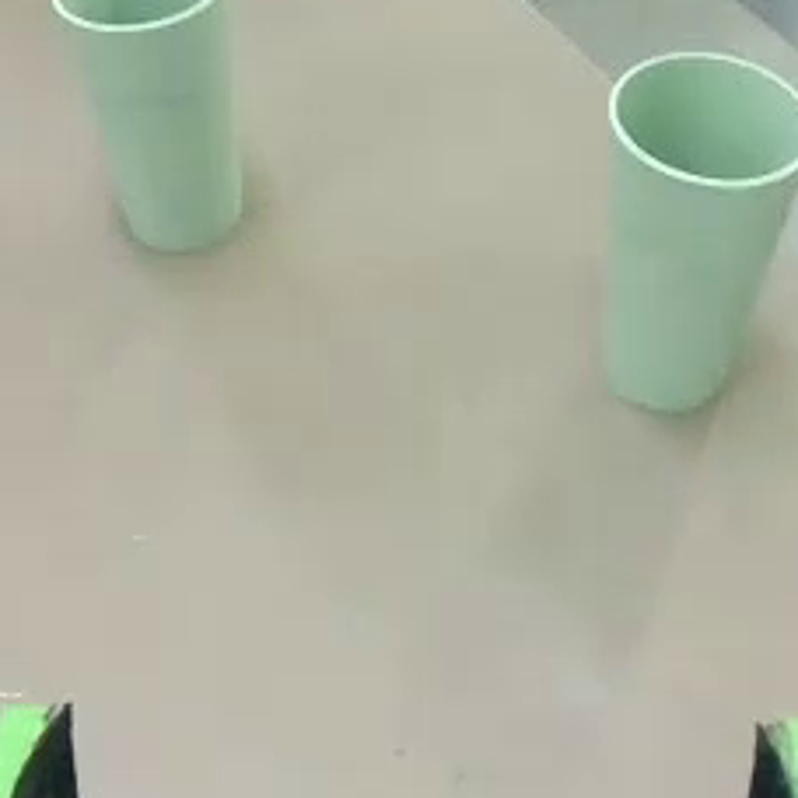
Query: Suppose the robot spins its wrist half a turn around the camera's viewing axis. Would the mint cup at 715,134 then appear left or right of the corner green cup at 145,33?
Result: Left
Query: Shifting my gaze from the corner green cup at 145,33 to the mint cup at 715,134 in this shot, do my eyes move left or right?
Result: Right
